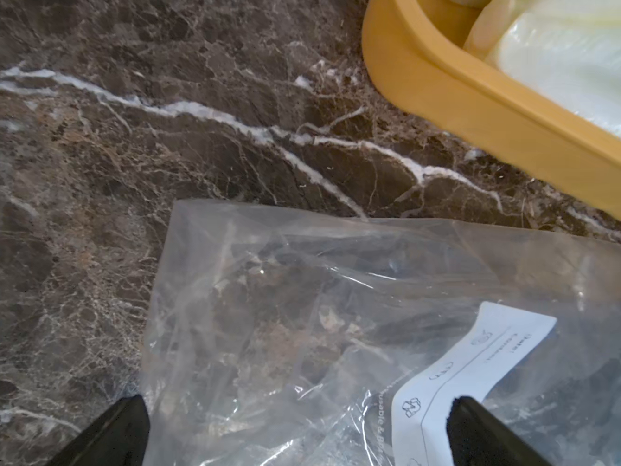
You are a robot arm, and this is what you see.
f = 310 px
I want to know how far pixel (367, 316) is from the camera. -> It's 7.4 inches away.
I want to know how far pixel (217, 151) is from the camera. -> It's 7.1 inches away.
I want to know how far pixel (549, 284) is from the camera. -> It's 8.4 inches away.
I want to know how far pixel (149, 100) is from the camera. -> It's 6.9 inches away.
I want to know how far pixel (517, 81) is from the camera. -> It's 5.6 inches away.
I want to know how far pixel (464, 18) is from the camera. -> It's 8.2 inches away.
